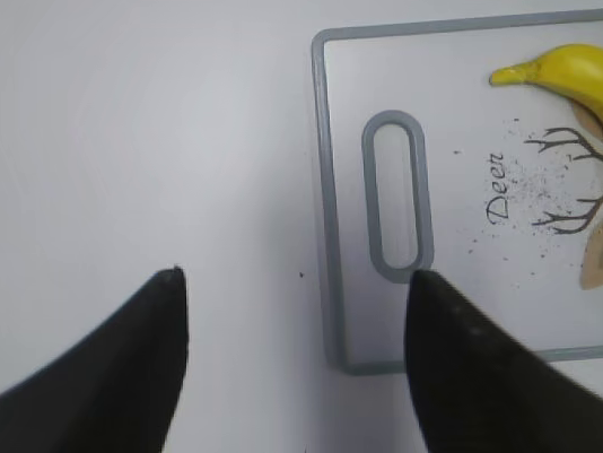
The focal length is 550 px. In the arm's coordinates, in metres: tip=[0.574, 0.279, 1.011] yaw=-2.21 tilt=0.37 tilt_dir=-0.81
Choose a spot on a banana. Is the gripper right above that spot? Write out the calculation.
Banana: pixel (584, 73)
Going straight down, the gripper lands at: (267, 216)
Error right in the picture ≈ 0.185 m
Error up in the picture ≈ 0.090 m
Picture right, in the arm's axes = (cos(yaw), sin(yaw)) = (cos(-2.21), sin(-2.21)) = (-0.597, -0.803)
Picture up, in the arm's axes = (-sin(yaw), cos(yaw)) = (0.803, -0.597)
Move = error right × picture right + error up × picture up = 0.185 × (-0.597, -0.803) + 0.090 × (0.803, -0.597) = (-0.038, -0.202) m
New position = tip + move = (0.574, 0.279) + (-0.038, -0.202) = (0.536, 0.077) m
Length of the move = √((-0.038)² + (-0.202)²) = 0.206 m
Lined up (within 0.02 m)? 0.206 ≥ 0.02, so no
